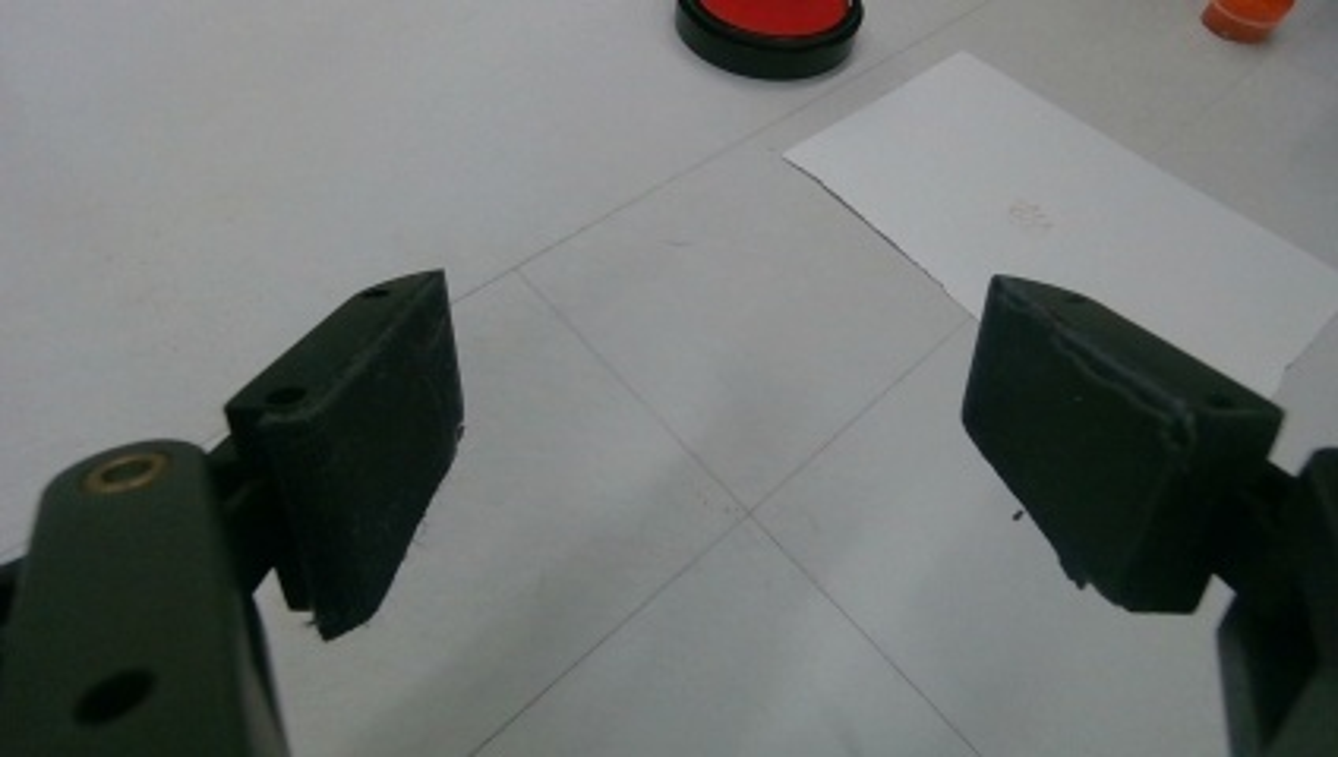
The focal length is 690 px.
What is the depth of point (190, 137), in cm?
20.2
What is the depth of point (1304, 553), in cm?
6.1
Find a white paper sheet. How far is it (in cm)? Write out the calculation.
Position in the image: (976, 175)
Opposite edges: (853, 115), (1283, 368)
Size in pixels = √((1283 - 853)² + (368 - 115)²) = 499 px
Actual size ≈ 14.5 cm
Distance from the camera = focal length · actual size / size in pixels = 690 · 14.5 / 499 = 20.1 cm
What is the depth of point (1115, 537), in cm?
7.6
